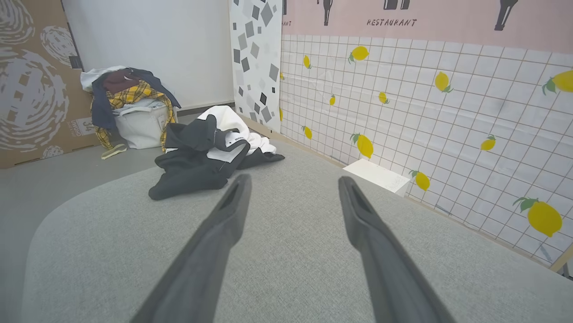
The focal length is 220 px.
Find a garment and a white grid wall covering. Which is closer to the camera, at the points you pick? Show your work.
Garment: pixel (120, 80), depth ≈ 113.0 cm
White grid wall covering: pixel (426, 129), depth ≈ 71.1 cm
Depths: 71.1 < 113.0
Answer: white grid wall covering
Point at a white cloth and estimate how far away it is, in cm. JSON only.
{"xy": [88, 76], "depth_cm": 110.8}
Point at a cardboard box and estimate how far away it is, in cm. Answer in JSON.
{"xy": [46, 128], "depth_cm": 113.7}
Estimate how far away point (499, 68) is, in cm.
53.4
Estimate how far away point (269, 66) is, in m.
1.197
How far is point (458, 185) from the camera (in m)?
0.686
